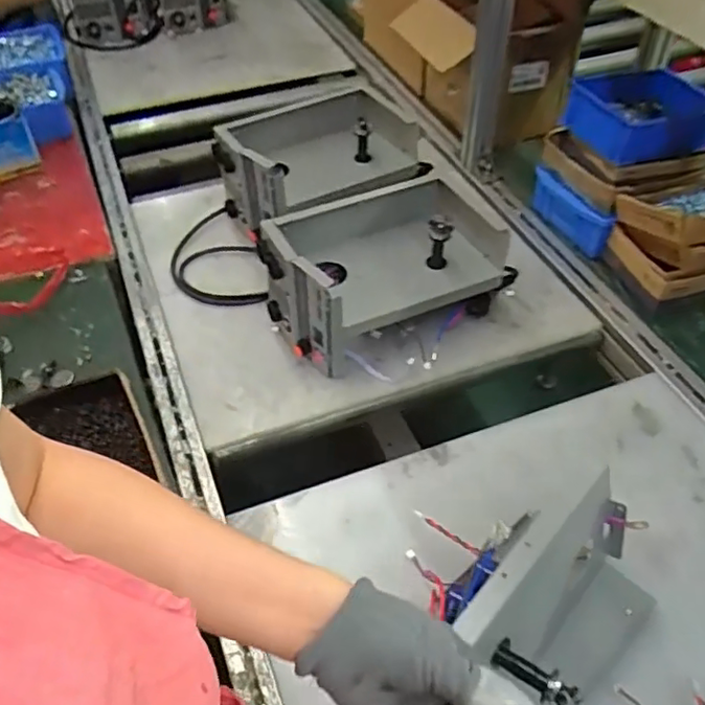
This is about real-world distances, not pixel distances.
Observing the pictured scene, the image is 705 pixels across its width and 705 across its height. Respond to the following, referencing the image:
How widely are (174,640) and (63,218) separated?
0.99 m

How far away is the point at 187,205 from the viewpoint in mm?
1160

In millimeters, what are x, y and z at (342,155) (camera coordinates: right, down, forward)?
(-18, -321, 1093)

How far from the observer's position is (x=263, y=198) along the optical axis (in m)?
0.98

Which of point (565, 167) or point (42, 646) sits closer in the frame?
point (42, 646)

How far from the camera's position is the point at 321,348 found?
83.8 cm

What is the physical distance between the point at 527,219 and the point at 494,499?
559mm

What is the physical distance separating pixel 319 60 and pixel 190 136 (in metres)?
0.41

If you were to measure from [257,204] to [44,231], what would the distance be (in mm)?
369

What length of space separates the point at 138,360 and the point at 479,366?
483mm

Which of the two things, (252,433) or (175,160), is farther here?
(175,160)

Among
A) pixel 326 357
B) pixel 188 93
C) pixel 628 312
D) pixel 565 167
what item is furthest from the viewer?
pixel 188 93

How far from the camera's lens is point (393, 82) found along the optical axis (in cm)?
148.7

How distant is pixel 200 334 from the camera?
3.073 feet

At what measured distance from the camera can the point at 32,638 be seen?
0.19 m

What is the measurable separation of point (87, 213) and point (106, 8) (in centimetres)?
67.8

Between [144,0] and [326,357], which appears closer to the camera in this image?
[326,357]

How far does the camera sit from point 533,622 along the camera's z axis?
52.5 cm

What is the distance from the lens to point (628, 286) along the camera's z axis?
3.206 feet

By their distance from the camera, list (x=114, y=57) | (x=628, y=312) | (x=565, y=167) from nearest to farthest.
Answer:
(x=628, y=312), (x=565, y=167), (x=114, y=57)

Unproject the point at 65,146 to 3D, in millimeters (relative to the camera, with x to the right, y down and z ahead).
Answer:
(-553, -389, 1263)

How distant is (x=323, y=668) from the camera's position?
345 mm

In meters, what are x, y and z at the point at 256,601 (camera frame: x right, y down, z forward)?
(-0.056, 0.146, 0.354)
